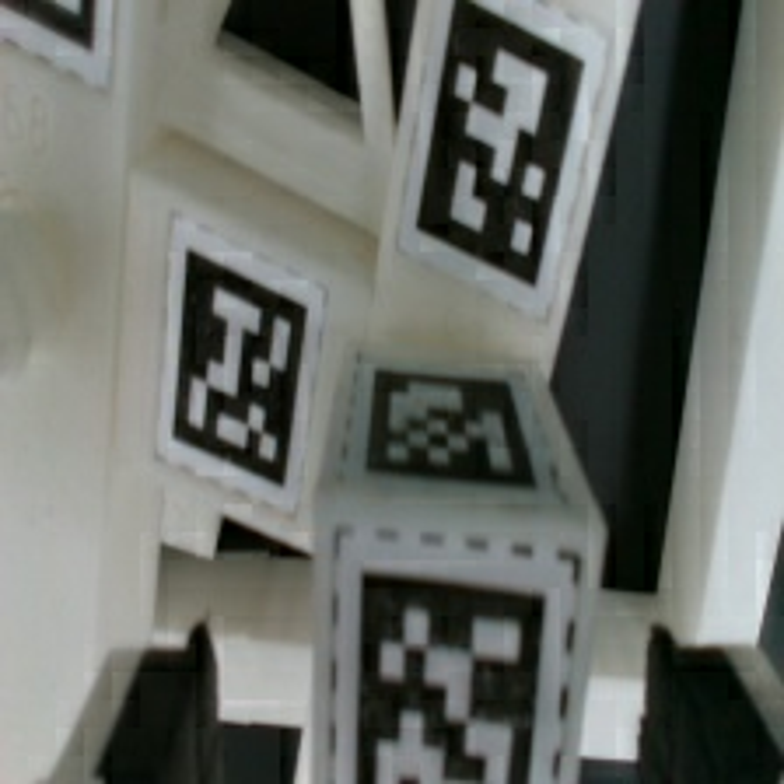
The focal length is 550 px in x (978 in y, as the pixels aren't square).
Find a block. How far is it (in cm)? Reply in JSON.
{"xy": [78, 36], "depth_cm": 8.4}
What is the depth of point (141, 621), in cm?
12.2
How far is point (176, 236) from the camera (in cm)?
9.0
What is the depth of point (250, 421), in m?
0.097
